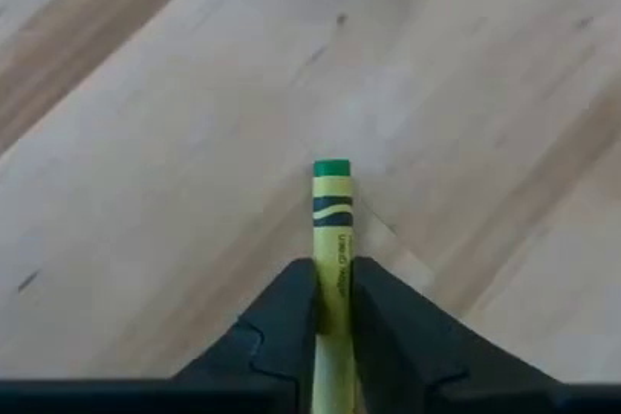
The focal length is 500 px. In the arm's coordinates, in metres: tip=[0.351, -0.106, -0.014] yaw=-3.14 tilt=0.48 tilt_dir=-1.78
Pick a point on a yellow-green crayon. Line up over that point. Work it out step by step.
Yellow-green crayon: at (331, 225)
Where the gripper would land: (337, 285)
Offset right in the picture ~ -0.003 m
Offset up in the picture ~ 0.013 m
Picture right, in the arm's axes = (cos(yaw), sin(yaw)) = (cos(-3.14), sin(-3.14)) = (-1.000, -0.002)
Picture up, in the arm's axes = (-sin(yaw), cos(yaw)) = (0.002, -1.000)
Move = offset right * picture right + offset up * picture up = -0.003 * (-1.000, -0.002) + 0.013 * (0.002, -1.000) = (0.003, -0.013) m
Target = tip + move = (0.351, -0.106) + (0.003, -0.013) = (0.354, -0.119) m
Length of the move = sqrt(0.003**2 + (-0.013)**2) = 0.013 m
Lined up before the move (within 0.02 m)? 0.013 < 0.02, so yes
